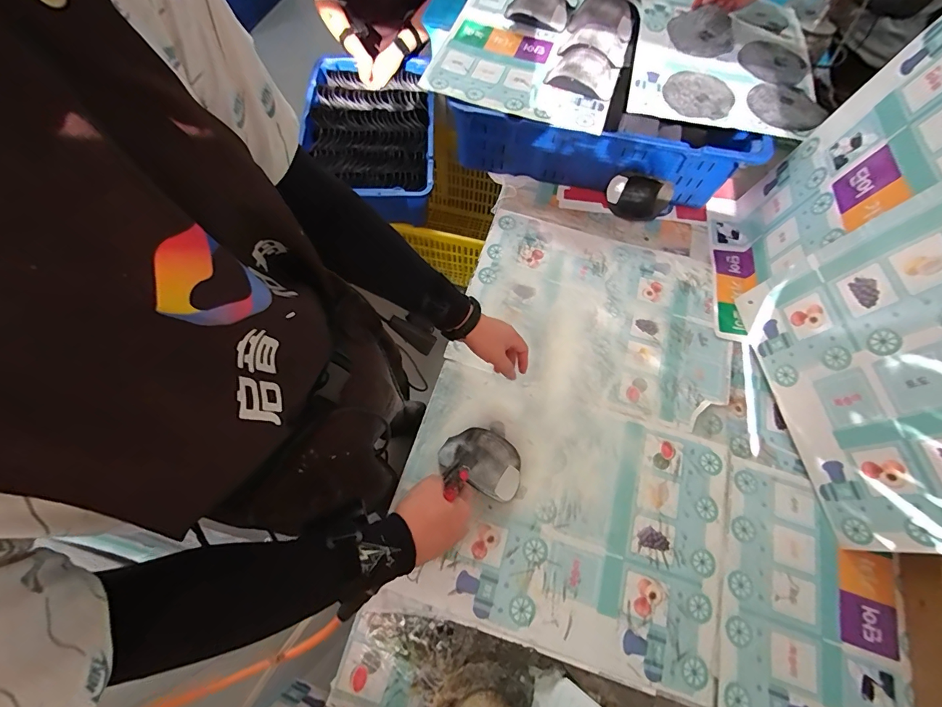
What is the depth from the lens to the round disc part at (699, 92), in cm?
85.2
